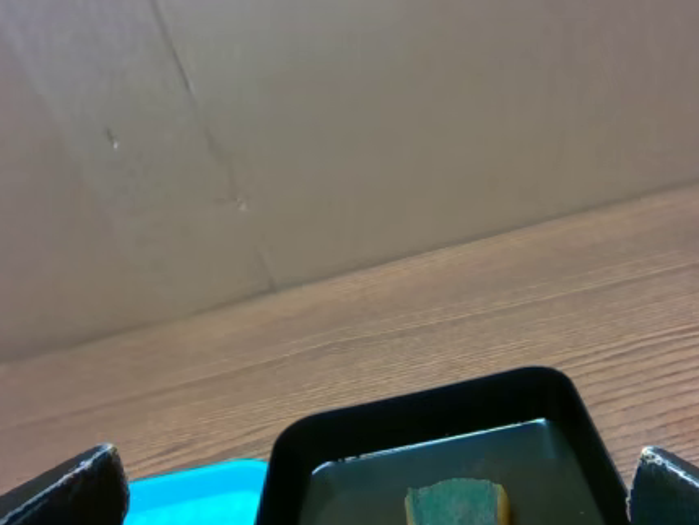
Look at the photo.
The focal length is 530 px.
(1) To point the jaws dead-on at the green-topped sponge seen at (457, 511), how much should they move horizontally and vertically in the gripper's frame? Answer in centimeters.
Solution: Shift 2.3 centimeters to the right and 5.2 centimeters down.
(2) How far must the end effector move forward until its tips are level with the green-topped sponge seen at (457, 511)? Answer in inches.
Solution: Roughly 1.5 inches ahead of the tips.
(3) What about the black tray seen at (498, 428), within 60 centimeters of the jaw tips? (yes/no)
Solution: yes
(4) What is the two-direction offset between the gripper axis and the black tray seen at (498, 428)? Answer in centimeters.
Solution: The in-plane displacement from the gripper axis to the black tray seen at (498, 428) amounts to 7.8 centimeters to the right and 15.6 centimeters down.
